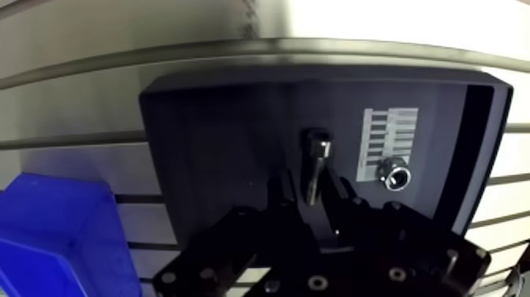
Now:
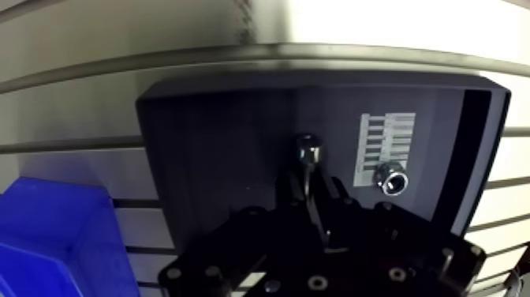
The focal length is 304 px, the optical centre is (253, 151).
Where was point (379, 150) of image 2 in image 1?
[382, 145]
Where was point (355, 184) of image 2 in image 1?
[358, 179]
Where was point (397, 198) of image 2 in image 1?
[399, 194]
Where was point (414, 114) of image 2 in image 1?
[417, 110]
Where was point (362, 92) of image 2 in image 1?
[364, 86]
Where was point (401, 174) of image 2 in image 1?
[403, 170]
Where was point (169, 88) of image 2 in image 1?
[171, 82]
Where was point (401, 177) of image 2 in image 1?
[403, 172]
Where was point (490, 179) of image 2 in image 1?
[492, 176]
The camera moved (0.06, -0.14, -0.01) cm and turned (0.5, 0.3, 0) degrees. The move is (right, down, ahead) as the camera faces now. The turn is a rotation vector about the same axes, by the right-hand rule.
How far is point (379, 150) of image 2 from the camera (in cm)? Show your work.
In image 1: (382, 145)
Lens distortion: too large to triangulate
Estimated depth ≈ 17.4 cm
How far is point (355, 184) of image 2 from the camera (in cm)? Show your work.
In image 1: (358, 179)
Lens distortion: small
Corrected for the turn = (358, 179) rotated by (-0.5, -0.3, 0) degrees = (356, 182)
Shift in y = 182 − 184 = -2 px, too small to triangulate
Estimated depth ≈ 18.6 cm
